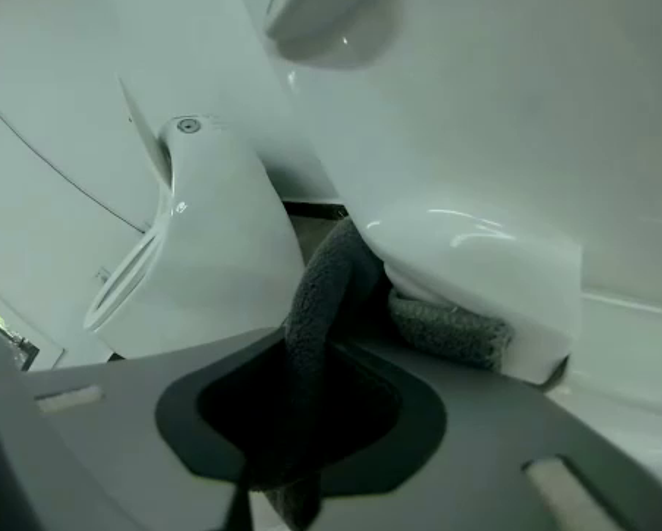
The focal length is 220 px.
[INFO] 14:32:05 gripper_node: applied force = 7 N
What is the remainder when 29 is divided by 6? The remainder is 5.
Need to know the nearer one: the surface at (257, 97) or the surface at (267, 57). the surface at (267, 57)
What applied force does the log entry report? The log entry reports an applied force of 7 N.
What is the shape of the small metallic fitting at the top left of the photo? The small metallic fitting is round.
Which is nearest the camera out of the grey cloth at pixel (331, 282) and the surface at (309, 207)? the grey cloth at pixel (331, 282)
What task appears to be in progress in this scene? It appears that a dark grey, fuzzy cloth is being handled with a gripper in a bathroom.
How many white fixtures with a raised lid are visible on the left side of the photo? There is one white fixture with a raised lid.
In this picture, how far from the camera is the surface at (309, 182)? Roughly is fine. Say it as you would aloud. seventy-four centimetres
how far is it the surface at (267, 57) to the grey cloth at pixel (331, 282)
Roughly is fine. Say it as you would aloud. sixty-two centimetres
